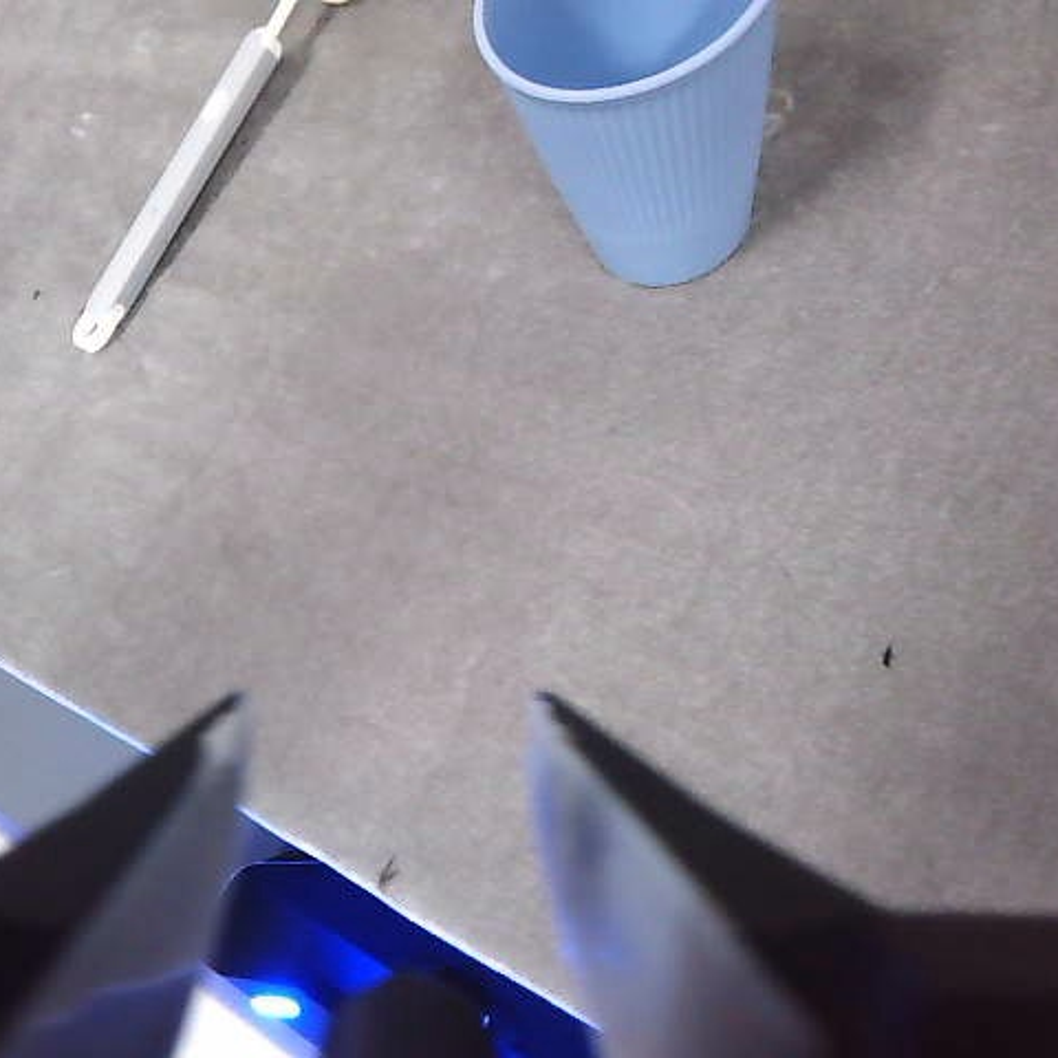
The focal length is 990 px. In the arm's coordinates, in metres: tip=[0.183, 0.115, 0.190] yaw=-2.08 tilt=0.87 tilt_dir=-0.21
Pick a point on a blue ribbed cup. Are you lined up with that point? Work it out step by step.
Blue ribbed cup: at (635, 93)
Spot straight below the gripper: (593, 879)
Offset right in the image ≈ 0.042 m
Offset up in the image ≈ 0.178 m
Image right, in the arm's axes = (cos(yaw), sin(yaw)) = (cos(-2.08), sin(-2.08)) = (-0.487, -0.873)
Image up, in the arm's axes = (-sin(yaw), cos(yaw)) = (0.873, -0.487)
Move = offset right × image right + offset up × image up = 0.042 × (-0.487, -0.873) + 0.178 × (0.873, -0.487) = (0.135, -0.123) m
Target = tip + move = (0.183, 0.115) + (0.135, -0.123) = (0.318, -0.008) m
Distance to move = √(0.135² + (-0.123)²) = 0.183 m
Lined up (within 0.02 m)? 0.183 ≥ 0.02, so no
